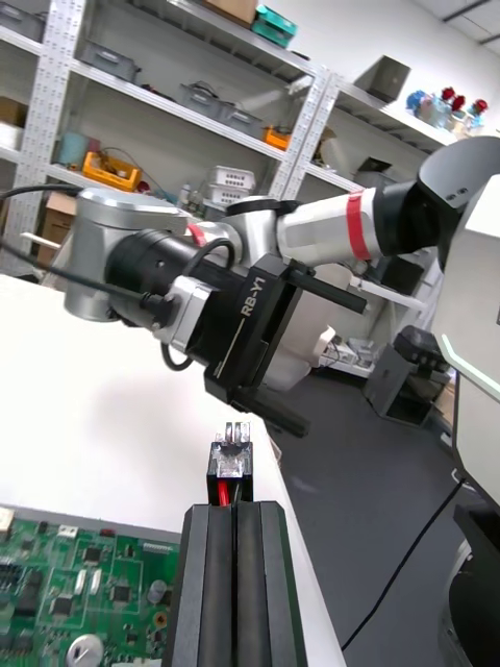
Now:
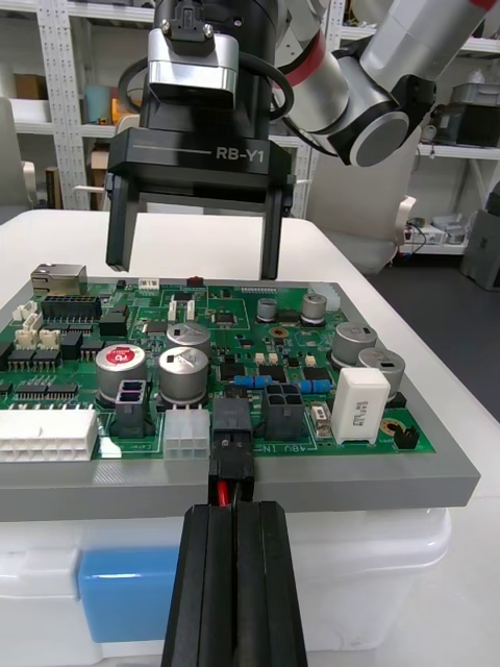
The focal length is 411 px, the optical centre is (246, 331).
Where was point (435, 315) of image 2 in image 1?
[332, 431]
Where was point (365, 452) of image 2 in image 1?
out of view
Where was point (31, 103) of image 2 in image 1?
[5, 127]
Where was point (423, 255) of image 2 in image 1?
[334, 370]
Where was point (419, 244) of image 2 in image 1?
[333, 359]
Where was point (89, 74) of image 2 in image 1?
[72, 118]
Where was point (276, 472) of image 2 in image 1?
out of view
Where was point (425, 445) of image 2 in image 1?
out of view
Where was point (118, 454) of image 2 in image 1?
out of view
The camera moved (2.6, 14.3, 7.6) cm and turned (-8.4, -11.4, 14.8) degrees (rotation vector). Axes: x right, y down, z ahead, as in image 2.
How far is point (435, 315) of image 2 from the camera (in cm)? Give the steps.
Match in image 1: (332, 431)
Lens distortion: small
With the camera's turn undone = (332, 431) rotated by (8.4, 11.4, -14.8) degrees = (435, 337)
Parallax in y = 337 - 315 = 22 px
Pixels from centre = 337 - 331 = 6 px
Depth = (focal length * move down - pixels from centre * move ahead) / parallax = (411 * 14.3 - 6 * 7.6) / 22 = (5877.3 - 45.6) / 22 = 5831.7 / 22 = 265.1 cm
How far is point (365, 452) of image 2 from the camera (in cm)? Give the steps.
Match in image 1: out of view, so can't triangulate
Depth by eye ≈ 13.6 cm
